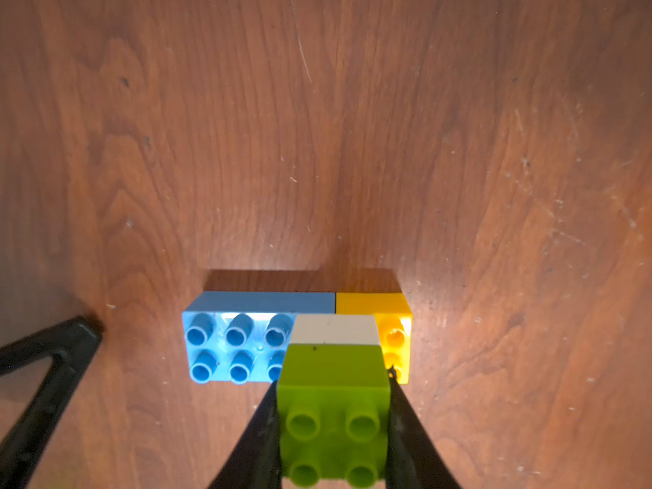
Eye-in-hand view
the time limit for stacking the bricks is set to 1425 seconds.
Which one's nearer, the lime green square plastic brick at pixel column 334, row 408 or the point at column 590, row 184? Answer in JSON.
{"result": "lime green square plastic brick at pixel column 334, row 408"}
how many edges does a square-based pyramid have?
eight edges
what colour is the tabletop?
reddish brown
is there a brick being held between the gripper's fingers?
yes, the gripper has a brick between its fingers.
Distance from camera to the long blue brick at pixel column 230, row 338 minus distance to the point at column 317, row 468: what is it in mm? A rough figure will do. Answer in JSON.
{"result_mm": 40}
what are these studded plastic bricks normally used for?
building toy structures
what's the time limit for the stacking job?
the time limit is 1425 seconds.
